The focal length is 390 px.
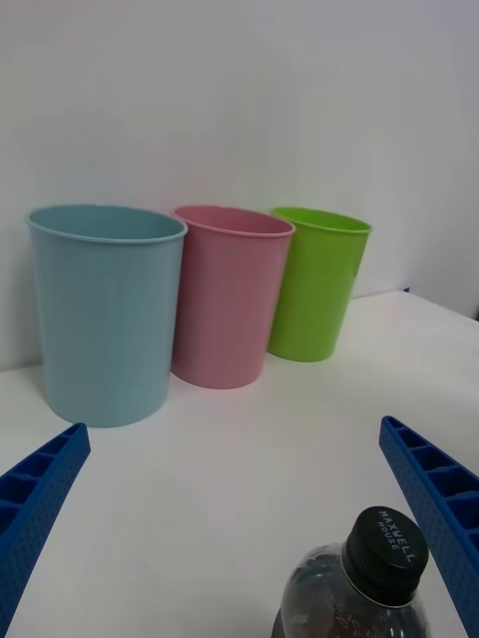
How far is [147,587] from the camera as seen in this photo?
0.30m

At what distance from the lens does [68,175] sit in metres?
0.47

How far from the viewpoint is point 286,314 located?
0.62 meters

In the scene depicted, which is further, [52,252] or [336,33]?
[336,33]

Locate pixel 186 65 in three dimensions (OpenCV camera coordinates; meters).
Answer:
(-0.066, -0.325, 0.493)

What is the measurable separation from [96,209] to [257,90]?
297 mm

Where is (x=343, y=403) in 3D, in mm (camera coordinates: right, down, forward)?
(151, 117, 559)

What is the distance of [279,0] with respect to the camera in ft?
1.74

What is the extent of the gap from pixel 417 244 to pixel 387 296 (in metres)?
0.16

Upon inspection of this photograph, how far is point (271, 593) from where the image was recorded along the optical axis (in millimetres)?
304

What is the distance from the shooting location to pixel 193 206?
0.56 m

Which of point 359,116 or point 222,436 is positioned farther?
point 359,116

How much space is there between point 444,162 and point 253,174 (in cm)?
57.8

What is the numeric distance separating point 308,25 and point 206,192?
0.29 meters

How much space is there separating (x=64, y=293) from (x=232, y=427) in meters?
0.25

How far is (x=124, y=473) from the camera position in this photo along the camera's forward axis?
0.40 m

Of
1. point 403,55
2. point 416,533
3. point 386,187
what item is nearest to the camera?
point 416,533

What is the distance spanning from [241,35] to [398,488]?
1.955 ft

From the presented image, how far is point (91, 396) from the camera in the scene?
0.43m

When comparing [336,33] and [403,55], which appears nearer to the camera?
[336,33]

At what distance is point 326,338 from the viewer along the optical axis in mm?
644

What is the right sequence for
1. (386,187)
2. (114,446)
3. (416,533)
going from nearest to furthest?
(416,533), (114,446), (386,187)

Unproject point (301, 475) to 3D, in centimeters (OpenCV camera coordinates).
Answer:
(6.9, 16.7, 42.4)
